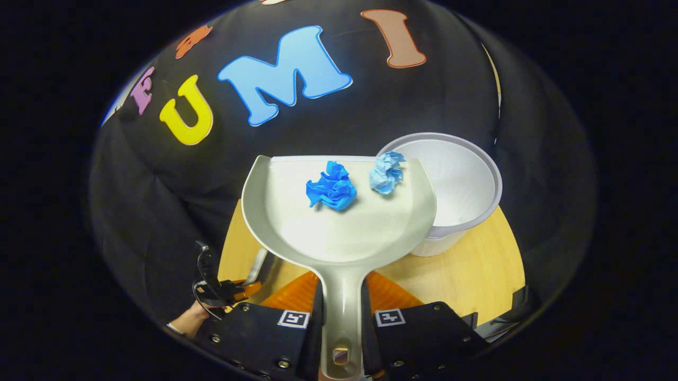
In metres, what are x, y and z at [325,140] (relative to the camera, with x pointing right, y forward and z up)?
(-0.049, 0.533, 0.204)

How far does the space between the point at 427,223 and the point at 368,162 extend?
107 mm

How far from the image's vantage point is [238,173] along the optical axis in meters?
0.615

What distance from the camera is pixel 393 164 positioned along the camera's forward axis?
7.41 inches

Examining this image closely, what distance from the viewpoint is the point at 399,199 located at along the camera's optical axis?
0.183 meters

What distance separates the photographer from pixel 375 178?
18.1cm

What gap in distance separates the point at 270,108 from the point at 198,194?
2.045ft

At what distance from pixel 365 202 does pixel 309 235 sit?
2.83 inches

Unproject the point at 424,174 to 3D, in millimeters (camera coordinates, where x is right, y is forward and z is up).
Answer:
(95, 174, 26)

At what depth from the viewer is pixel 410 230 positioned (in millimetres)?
158

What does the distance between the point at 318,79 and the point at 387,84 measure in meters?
0.197

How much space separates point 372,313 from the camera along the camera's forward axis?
0.074 meters

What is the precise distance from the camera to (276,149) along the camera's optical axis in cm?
54.7

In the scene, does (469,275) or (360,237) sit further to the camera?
(469,275)

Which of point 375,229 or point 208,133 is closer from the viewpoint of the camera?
point 375,229

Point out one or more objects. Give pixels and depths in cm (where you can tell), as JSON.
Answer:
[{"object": "paler blue crumpled wad", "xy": [386, 172], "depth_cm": 18.4}, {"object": "crumpled deep-blue paper wad", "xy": [331, 186], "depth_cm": 17.8}, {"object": "white plastic garbage bin", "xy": [456, 180]}, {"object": "pale grey plastic dustpan", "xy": [339, 221], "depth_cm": 17.3}, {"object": "light wooden desktop", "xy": [476, 264]}]

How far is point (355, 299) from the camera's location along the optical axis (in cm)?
9.3

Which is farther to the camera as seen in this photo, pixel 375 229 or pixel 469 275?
pixel 469 275
